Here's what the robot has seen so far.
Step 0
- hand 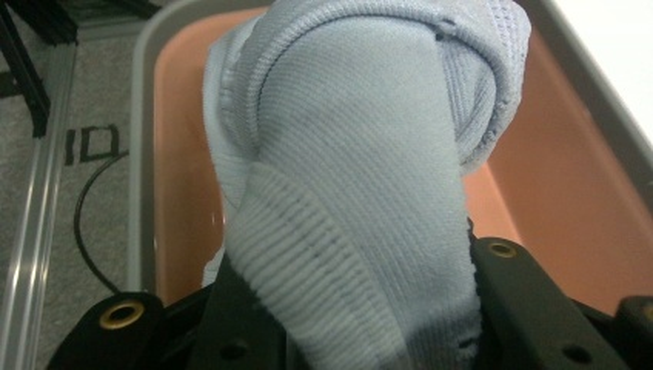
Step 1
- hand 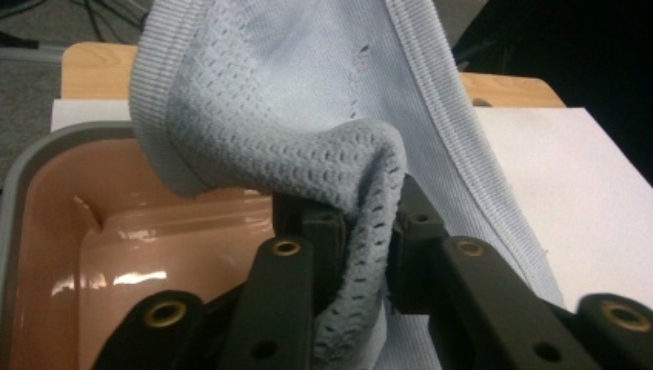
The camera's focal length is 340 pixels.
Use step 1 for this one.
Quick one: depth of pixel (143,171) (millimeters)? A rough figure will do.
211
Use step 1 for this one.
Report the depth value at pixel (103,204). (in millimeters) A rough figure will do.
216
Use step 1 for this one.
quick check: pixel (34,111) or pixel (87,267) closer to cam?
pixel (87,267)
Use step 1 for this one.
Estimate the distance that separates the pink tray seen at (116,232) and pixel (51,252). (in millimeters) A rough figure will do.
58
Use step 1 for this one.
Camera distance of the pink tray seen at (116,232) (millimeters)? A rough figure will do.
230
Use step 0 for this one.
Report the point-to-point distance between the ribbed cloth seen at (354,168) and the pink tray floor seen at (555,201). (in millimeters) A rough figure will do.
153
